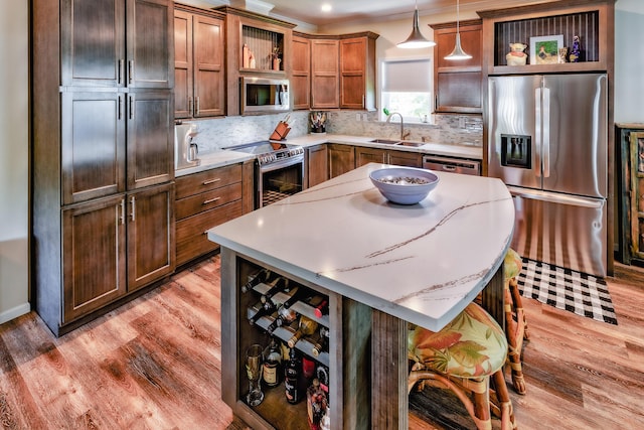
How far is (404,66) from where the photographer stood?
5.06 metres

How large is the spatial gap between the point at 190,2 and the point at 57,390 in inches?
142

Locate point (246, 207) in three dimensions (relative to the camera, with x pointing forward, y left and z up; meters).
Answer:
(4.03, 0.81, 0.08)

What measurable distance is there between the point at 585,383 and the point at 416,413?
1.00 metres

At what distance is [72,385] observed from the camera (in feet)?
6.79

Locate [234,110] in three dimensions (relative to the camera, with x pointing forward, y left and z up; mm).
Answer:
(4078, 941, 1132)

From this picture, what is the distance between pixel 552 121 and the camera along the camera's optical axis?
336 cm

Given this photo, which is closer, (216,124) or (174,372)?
(174,372)

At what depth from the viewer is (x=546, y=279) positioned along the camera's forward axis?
331cm

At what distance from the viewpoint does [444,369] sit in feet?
4.65

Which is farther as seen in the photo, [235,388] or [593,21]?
[593,21]

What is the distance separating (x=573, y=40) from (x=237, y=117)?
140 inches

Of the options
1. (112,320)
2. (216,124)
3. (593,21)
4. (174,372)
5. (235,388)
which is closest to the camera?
(235,388)

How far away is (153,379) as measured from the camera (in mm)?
2123

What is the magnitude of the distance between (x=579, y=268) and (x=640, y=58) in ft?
6.48

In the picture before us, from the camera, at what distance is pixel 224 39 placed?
12.7ft

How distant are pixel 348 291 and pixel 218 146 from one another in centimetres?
361

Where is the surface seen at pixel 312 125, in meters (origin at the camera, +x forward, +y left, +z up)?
(5.80, 0.15, 1.38)

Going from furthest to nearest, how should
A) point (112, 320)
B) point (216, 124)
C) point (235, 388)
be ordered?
point (216, 124), point (112, 320), point (235, 388)

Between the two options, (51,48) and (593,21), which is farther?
(593,21)

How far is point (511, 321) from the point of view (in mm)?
2008

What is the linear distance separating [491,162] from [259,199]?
2.44 meters

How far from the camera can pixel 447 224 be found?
1753 millimetres
